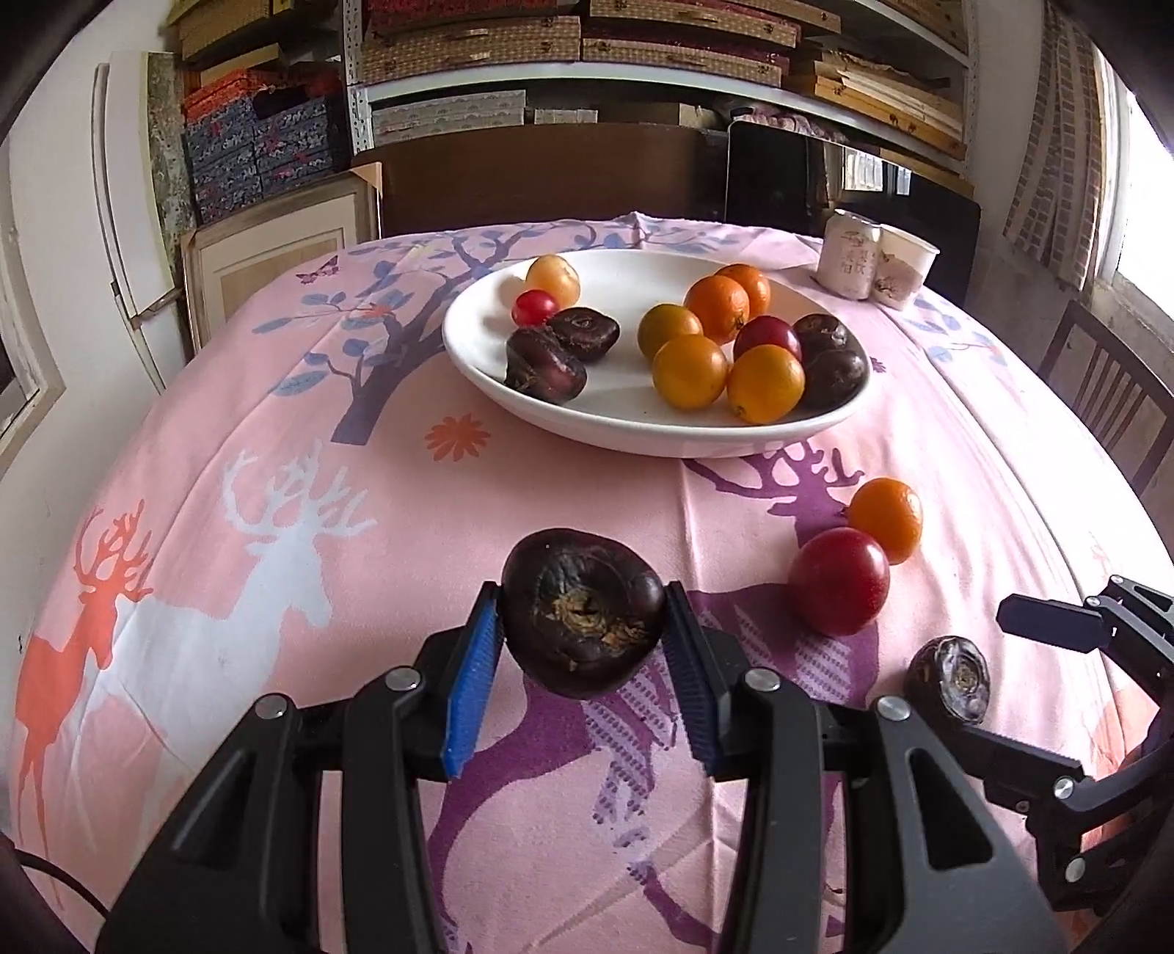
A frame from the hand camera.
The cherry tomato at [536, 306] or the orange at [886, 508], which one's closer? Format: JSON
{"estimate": "orange"}
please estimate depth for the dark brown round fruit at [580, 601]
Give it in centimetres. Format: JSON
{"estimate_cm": 10.9}
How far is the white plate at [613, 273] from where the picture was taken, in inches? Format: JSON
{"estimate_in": 13.2}
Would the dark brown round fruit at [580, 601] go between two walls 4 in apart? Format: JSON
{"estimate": true}
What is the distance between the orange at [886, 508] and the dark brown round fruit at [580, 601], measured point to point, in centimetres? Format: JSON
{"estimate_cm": 12.9}
